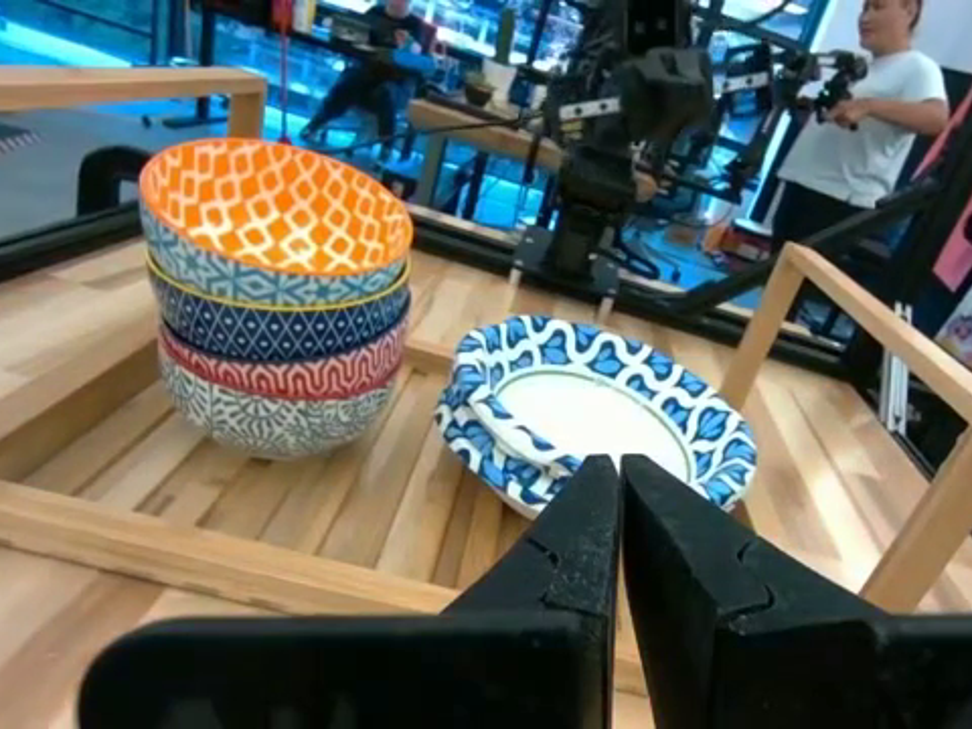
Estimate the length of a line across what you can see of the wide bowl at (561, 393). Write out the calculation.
True span: about 17.8 cm
Edges: (436, 420), (731, 408)
Apparent span = sqrt((731 - 436)^2 + (420 - 408)^2) = 295 px
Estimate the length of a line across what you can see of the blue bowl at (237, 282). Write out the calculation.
True span: about 9.8 cm
Edges: (147, 244), (377, 292)
Apparent span = sqrt((377 - 147)^2 + (292 - 244)^2) = 235 px
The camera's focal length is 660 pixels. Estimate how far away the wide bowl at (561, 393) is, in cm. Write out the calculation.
Distance from the camera = focal length * true span / apparent span = 660 * 17.8 / 295 = 39.8 cm
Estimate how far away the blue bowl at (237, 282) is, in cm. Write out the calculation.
Distance from the camera = focal length * true span / apparent span = 660 * 9.8 / 235 = 27.5 cm
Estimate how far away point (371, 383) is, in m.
0.333
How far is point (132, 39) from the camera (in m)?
4.350
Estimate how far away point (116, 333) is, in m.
0.384
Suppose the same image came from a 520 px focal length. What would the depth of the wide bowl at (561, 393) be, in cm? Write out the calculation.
Distance from the camera = focal length * true span / apparent span = 520 * 17.8 / 295 = 31.4 cm
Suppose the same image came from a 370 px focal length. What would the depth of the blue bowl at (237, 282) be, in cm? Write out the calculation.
Distance from the camera = focal length * true span / apparent span = 370 * 9.8 / 235 = 15.4 cm
